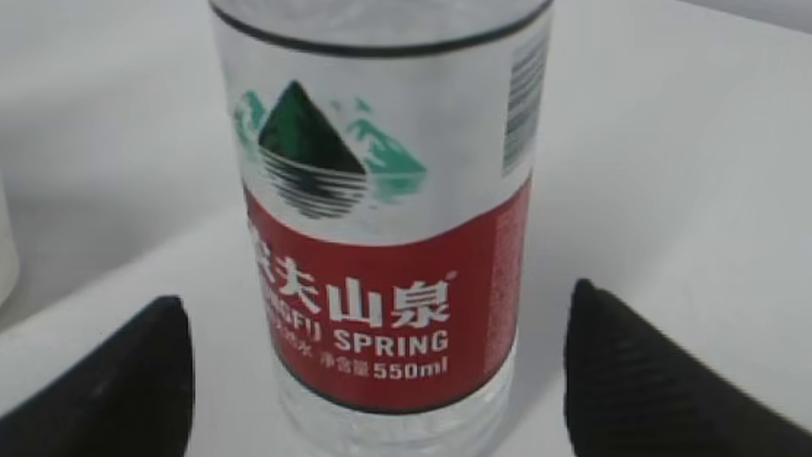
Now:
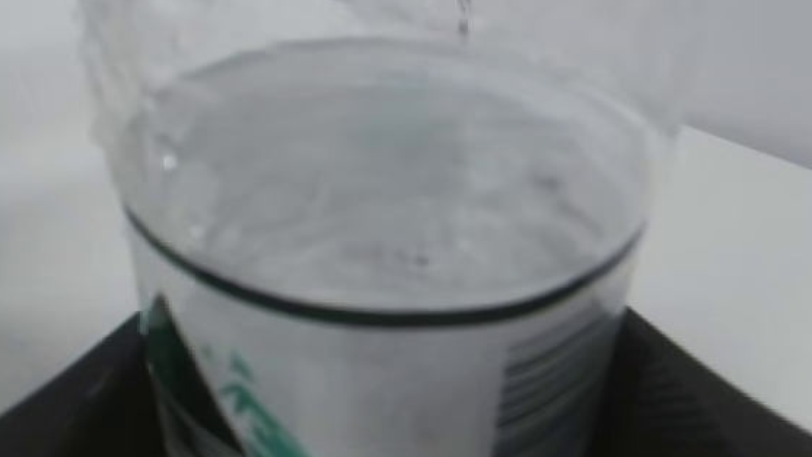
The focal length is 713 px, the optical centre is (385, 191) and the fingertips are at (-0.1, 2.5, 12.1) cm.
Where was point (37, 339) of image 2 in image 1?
[141, 195]
